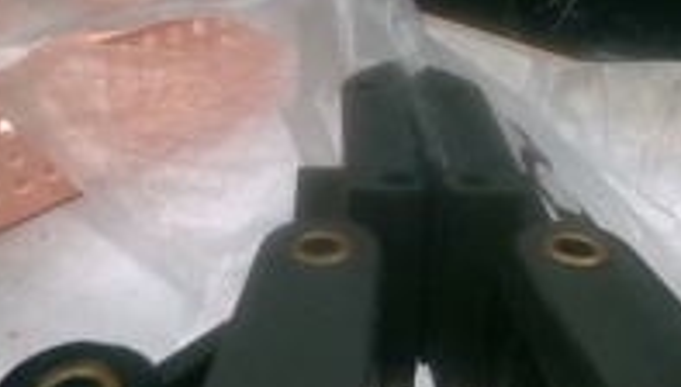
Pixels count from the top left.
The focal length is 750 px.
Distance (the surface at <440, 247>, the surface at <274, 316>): 2.4 cm
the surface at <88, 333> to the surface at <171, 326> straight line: 3.2 cm
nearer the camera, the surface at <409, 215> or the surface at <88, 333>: the surface at <409, 215>
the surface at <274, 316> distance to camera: 6.4 cm
